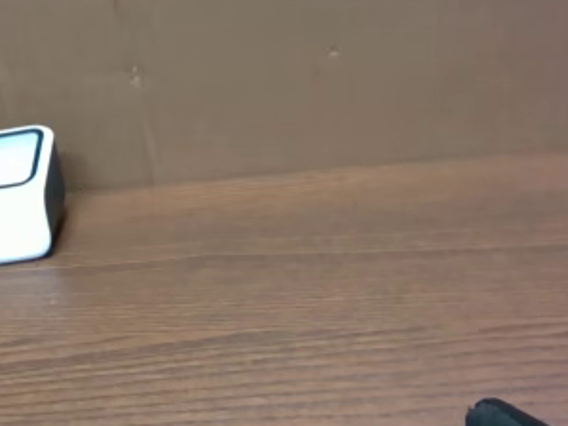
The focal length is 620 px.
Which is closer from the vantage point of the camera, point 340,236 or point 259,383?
point 259,383

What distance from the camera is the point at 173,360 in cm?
39.0

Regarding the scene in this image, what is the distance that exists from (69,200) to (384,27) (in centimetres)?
35.6

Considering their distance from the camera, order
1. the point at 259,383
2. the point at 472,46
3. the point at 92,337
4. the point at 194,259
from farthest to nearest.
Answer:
the point at 472,46 > the point at 194,259 > the point at 92,337 > the point at 259,383

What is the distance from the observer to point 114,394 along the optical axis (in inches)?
14.42

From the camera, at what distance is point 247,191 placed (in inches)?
23.95

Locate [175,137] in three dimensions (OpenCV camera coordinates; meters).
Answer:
(-0.112, -0.077, 0.624)

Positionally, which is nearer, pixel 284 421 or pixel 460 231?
pixel 284 421

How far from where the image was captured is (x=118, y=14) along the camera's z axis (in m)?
0.565

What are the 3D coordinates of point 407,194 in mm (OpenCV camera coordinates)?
(104, -16, 568)

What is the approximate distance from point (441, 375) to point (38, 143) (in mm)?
395

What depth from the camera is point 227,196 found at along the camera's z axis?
0.599m

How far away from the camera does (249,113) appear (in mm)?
609

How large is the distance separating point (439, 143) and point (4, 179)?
40.6cm

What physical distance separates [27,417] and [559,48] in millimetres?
518

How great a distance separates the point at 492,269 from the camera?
45.9 centimetres

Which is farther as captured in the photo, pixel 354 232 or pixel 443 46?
pixel 443 46

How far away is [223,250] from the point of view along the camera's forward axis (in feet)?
1.672

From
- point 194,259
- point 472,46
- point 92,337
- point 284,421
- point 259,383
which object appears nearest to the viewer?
point 284,421

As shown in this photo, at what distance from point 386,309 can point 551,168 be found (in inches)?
10.06

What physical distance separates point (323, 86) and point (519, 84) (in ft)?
0.556

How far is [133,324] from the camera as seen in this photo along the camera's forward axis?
1.406 feet

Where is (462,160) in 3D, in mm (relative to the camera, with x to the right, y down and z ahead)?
(164, -50, 622)
